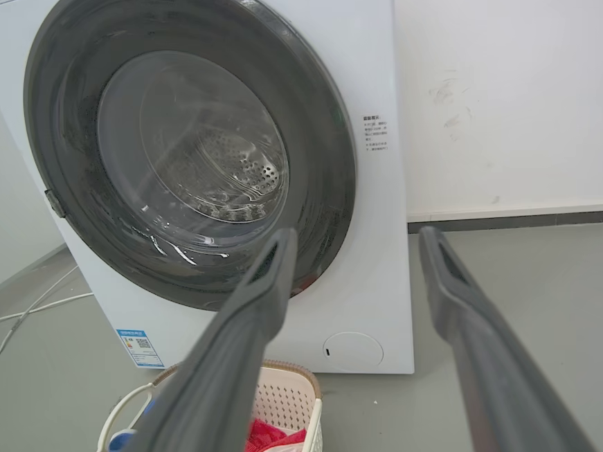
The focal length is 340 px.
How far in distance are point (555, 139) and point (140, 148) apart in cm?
103.7

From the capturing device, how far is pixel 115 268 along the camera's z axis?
2.051 ft

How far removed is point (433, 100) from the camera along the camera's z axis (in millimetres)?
929

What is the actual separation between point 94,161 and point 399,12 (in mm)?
783

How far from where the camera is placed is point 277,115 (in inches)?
17.09

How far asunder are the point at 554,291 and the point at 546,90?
54.1 centimetres

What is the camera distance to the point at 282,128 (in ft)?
1.453

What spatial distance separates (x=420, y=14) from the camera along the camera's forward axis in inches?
33.04

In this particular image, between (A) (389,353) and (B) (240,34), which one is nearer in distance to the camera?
(B) (240,34)

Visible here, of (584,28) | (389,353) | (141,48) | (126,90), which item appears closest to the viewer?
(141,48)

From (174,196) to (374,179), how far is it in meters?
0.352

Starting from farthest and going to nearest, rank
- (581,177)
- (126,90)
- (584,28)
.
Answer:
(581,177)
(584,28)
(126,90)

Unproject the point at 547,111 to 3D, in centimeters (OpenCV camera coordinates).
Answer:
(68.3, -32.1, 85.8)

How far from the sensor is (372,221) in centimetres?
49.8

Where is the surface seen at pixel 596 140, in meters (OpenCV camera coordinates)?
(0.840, -0.247, 0.854)

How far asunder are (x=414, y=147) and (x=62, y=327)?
3.835 feet

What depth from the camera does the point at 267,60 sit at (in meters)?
0.392

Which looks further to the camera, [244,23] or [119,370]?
[119,370]

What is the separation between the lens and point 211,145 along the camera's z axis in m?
0.553

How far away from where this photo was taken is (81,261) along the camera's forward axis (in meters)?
0.685

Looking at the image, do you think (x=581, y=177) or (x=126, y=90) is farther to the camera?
(x=581, y=177)

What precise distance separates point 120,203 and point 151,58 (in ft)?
0.789

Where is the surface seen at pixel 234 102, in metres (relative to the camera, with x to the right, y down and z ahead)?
(-0.095, -0.176, 0.499)
